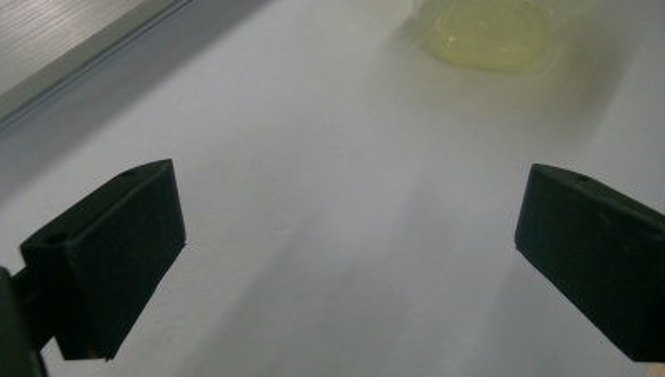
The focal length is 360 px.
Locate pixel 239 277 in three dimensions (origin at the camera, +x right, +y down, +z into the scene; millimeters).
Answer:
(-35, 33, 134)

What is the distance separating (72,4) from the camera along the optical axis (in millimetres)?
198

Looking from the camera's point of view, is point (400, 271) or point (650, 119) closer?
point (400, 271)

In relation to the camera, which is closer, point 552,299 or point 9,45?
point 552,299

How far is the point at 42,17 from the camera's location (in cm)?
19.3

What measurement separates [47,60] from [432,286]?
207 millimetres

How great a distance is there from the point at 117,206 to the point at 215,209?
0.264 feet

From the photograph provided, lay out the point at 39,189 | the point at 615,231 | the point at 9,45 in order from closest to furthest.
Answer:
the point at 615,231, the point at 39,189, the point at 9,45

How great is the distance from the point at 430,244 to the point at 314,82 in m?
0.099

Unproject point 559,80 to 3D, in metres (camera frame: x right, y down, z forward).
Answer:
(0.112, -0.053, 0.180)

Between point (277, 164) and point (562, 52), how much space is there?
15.9 centimetres

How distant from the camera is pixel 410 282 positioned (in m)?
0.132

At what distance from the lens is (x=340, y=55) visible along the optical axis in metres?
0.192

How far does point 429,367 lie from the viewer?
0.118m

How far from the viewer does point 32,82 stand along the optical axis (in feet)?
0.560

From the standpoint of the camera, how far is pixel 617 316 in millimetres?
67

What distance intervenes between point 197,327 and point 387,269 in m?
0.071

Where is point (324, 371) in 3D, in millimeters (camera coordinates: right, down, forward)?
(-3, 60, 119)

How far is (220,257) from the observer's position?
138mm

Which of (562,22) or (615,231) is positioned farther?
(562,22)

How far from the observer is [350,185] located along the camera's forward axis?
0.501 ft

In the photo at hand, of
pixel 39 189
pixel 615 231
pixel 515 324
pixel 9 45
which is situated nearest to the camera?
pixel 615 231

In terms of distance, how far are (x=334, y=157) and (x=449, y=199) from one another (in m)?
0.051
